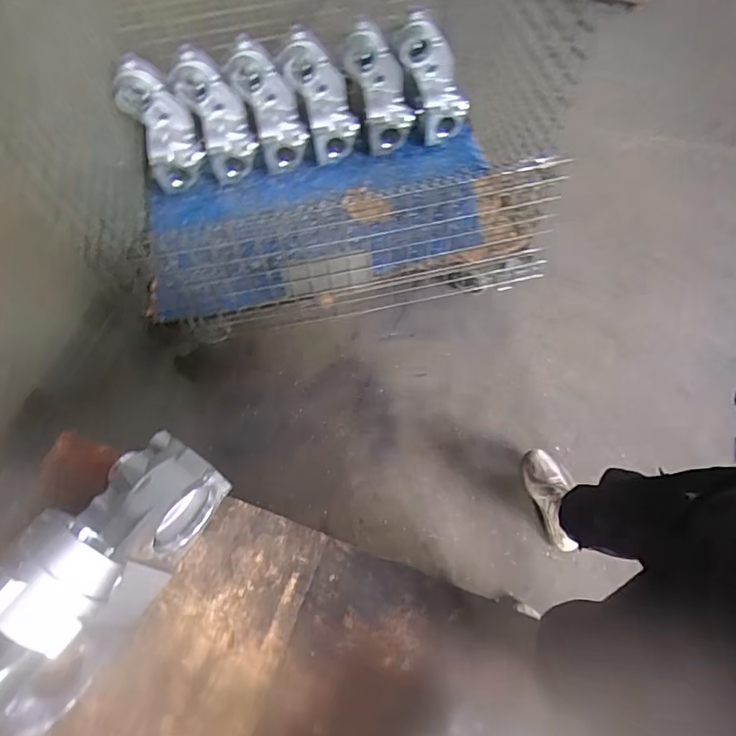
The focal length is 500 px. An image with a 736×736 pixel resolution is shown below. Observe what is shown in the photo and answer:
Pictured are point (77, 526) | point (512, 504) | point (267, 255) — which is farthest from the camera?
point (512, 504)

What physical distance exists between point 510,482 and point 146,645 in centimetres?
102.3

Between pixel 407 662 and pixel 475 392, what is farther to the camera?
pixel 475 392

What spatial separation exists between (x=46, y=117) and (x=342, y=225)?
920 millimetres

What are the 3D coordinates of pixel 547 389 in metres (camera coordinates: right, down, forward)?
(0.549, 0.066, 1.534)

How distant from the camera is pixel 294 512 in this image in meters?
1.44

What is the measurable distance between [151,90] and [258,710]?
178.1 cm

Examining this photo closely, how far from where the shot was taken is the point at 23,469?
1645 millimetres

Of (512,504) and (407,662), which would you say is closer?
(407,662)

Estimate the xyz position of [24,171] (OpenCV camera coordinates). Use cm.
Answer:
(-74.0, -42.3, 107.9)

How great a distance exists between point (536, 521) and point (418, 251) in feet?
2.71

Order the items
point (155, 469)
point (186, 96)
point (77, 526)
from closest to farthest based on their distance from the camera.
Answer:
1. point (77, 526)
2. point (155, 469)
3. point (186, 96)

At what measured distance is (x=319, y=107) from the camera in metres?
1.67

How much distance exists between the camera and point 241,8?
1737 millimetres

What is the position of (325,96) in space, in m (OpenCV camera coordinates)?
(-0.141, -0.905, 1.674)

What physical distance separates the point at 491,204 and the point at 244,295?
27.37 inches

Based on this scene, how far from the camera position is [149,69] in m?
1.66

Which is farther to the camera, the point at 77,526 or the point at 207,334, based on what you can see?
the point at 207,334

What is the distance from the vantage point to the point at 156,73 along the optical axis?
5.487ft

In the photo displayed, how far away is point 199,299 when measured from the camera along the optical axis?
1.39 metres

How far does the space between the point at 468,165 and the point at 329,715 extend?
5.023 feet

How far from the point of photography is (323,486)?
146.6cm

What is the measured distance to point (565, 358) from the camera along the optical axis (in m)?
1.56
